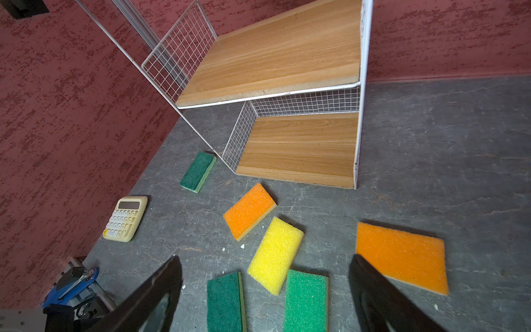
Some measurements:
Input: Suppose the orange sponge at (406, 256) gets flicked horizontally so it leaves the picture as soon as possible. Does it go right or left?
Output: right
Input: To push the yellow sponge at (275, 254) closer to the dark green rectangular foam sponge at (192, 181), which way in the camera image should the gripper shove it, left or right?
Output: left
Input: Tracing a straight line with your finger from the orange sponge at (406, 256) toward the yellow sponge at (275, 254), do you move left or right?
Output: left
